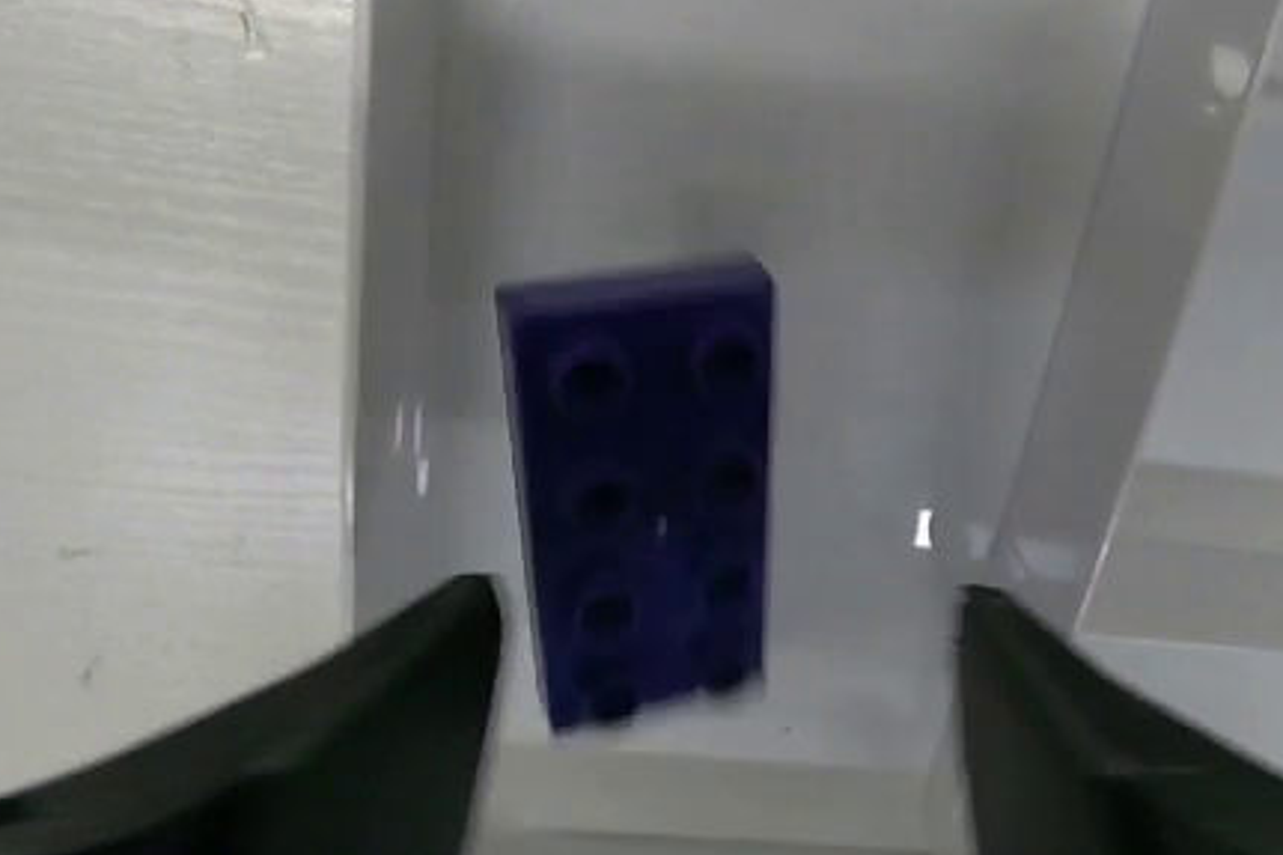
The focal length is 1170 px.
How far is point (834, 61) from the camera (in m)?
0.173
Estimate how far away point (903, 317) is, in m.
0.191
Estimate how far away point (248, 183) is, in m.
0.175
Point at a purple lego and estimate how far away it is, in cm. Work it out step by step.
Pixel: (638, 373)
Opposite edges: (518, 508), (767, 482)
Span in the image = sqrt((767 - 518)**2 + (508 - 482)**2) = 250 px
Real span ~ 3.0 cm
Distance = focal length * real span / span in the image = 1170 * 3.0 / 250 = 14.0 cm
